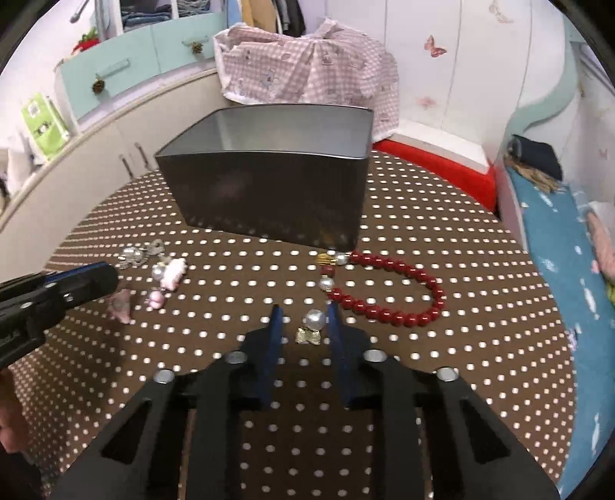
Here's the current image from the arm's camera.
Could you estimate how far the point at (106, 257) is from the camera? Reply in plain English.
Relative to the camera, the point at (106, 257) sits at a depth of 0.170 meters.
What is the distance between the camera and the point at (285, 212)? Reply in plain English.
The point at (285, 212) appears at a camera distance of 0.144 meters.
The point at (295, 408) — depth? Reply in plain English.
The camera's distance to the point at (295, 408) comes out to 0.100 meters.
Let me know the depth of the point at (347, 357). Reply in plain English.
From where the picture was taken, the point at (347, 357) is about 0.077 meters away.
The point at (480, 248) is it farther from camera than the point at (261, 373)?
yes
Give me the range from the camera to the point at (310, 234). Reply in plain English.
The distance between the lens and the point at (310, 234) is 0.153 meters.
